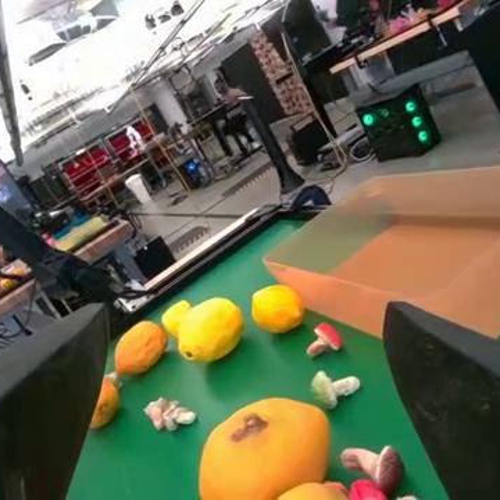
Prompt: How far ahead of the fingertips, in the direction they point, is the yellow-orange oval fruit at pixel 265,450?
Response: 116 millimeters from the fingertips.

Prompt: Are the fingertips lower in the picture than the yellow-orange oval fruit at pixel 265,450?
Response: No.

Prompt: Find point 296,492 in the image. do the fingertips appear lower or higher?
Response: In the image, the fingertips appear higher than point 296,492.

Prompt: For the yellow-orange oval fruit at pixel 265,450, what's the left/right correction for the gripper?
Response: Around 27 millimeters right.

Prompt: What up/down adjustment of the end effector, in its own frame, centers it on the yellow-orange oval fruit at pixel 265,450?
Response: Should be 153 millimeters down.

